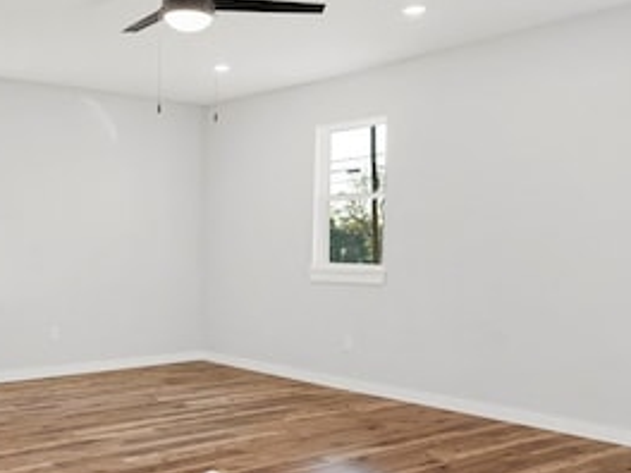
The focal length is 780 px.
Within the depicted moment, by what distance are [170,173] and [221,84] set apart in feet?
4.07

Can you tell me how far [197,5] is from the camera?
366cm

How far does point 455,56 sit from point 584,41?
993 mm

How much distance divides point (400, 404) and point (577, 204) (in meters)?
1.99

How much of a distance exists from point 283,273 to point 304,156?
3.68 ft

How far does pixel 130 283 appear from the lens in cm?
760

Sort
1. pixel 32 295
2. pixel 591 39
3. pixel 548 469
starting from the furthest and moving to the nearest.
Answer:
pixel 32 295 > pixel 591 39 > pixel 548 469

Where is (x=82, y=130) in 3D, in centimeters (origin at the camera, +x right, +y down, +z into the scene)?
(-225, -103, 723)

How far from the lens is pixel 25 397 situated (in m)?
5.90

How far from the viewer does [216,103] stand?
8124mm

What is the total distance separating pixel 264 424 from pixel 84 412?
1329 millimetres

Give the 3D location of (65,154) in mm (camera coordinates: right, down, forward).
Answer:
(-2374, -784, 7099)

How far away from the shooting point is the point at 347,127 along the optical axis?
22.9 ft

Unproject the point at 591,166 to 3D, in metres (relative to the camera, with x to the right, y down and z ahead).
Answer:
(1.74, -0.45, 5.35)

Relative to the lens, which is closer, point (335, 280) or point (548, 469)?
point (548, 469)

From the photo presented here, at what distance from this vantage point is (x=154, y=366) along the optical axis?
763cm

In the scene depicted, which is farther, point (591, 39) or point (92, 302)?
point (92, 302)

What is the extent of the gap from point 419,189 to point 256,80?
1834 millimetres

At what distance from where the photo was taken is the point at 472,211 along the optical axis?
5983 millimetres

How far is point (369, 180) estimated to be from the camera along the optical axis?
6853 mm

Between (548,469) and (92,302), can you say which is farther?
(92,302)

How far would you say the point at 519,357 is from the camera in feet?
18.5

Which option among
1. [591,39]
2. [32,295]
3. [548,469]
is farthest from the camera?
[32,295]
